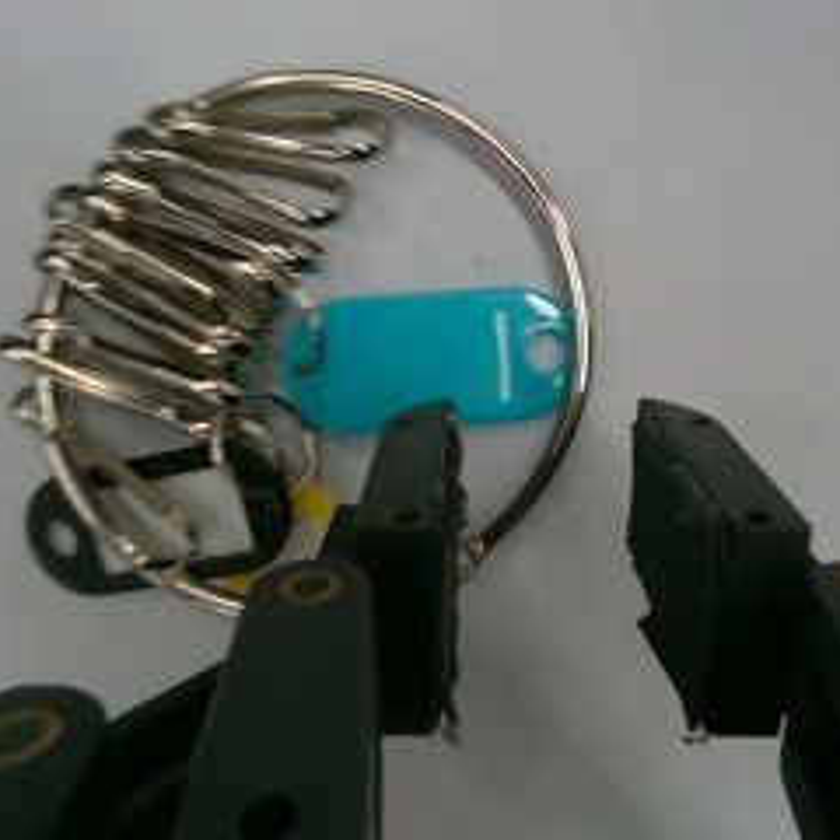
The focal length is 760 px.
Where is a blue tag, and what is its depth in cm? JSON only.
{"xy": [418, 348], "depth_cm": 12.5}
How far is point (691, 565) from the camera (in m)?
0.079
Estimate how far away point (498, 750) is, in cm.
13.5
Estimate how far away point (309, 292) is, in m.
0.128
